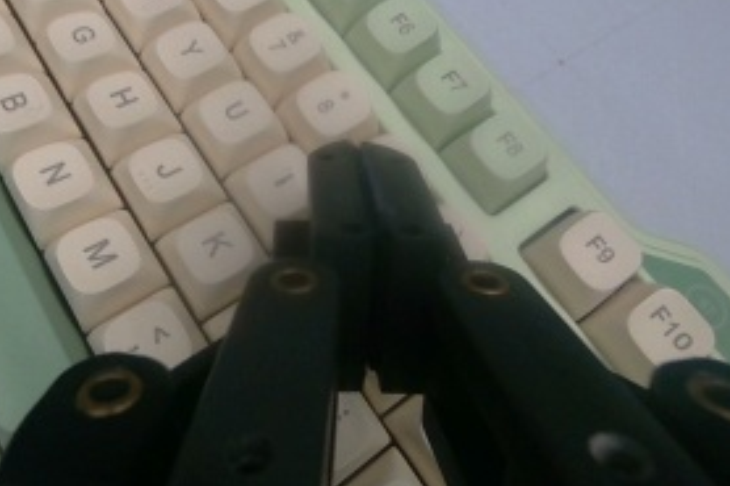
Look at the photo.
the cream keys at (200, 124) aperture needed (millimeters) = 16
